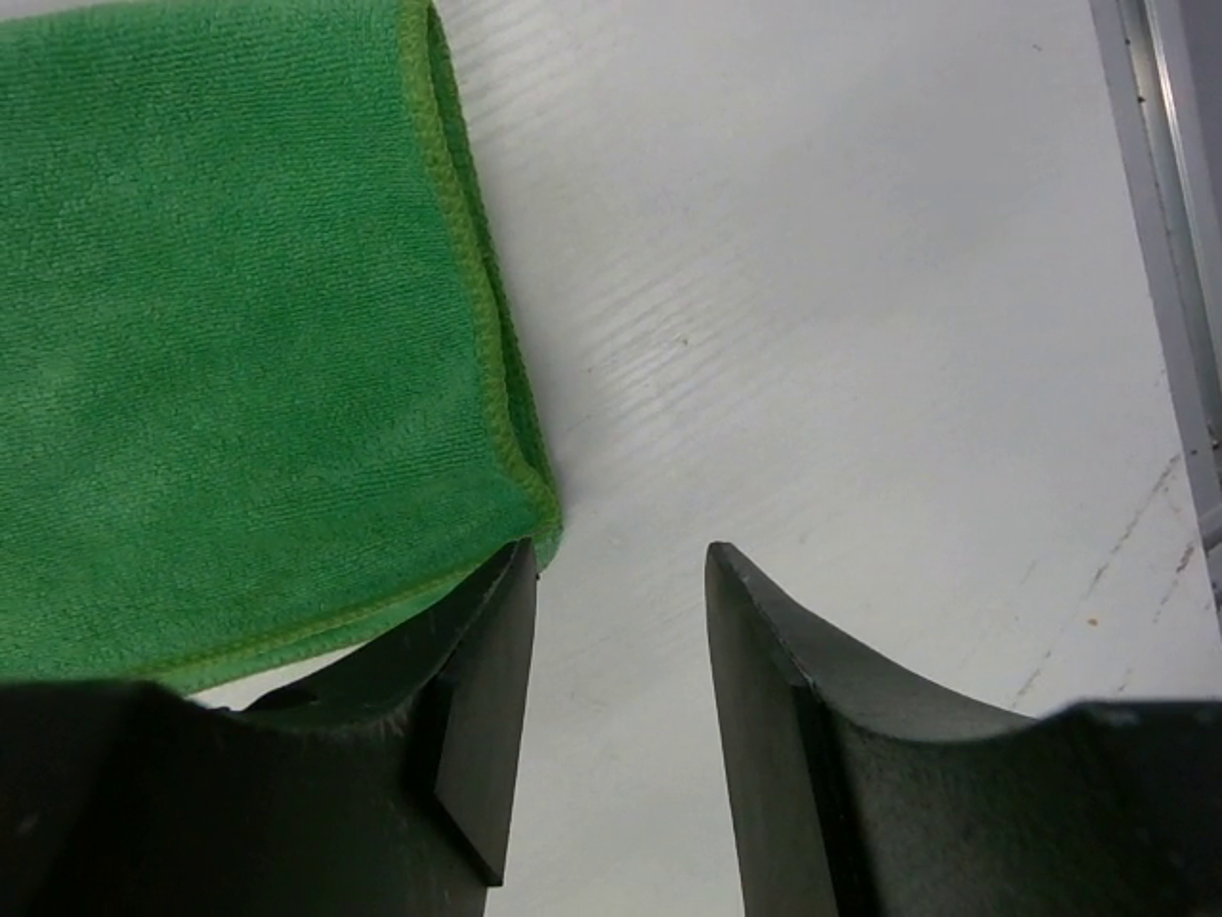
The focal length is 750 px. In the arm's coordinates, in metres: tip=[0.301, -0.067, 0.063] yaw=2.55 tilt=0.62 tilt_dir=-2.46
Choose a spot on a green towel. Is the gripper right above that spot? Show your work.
Green towel: pixel (270, 428)
Going straight down, the gripper lands at: (579, 478)
Offset right in the picture ≈ -0.073 m
Offset up in the picture ≈ 0.019 m
Picture right, in the arm's axes = (cos(yaw), sin(yaw)) = (cos(2.55), sin(2.55)) = (-0.830, 0.558)
Picture up, in the arm's axes = (-sin(yaw), cos(yaw)) = (-0.558, -0.830)
Move = offset right × picture right + offset up × picture up = -0.073 × (-0.830, 0.558) + 0.019 × (-0.558, -0.830) = (0.050, -0.057) m
Target = tip + move = (0.301, -0.067) + (0.050, -0.057) = (0.351, -0.124) m
Length of the move = √(0.050² + (-0.057)²) = 0.076 m
Lined up (within 0.02 m)? 0.076 ≥ 0.02, so no
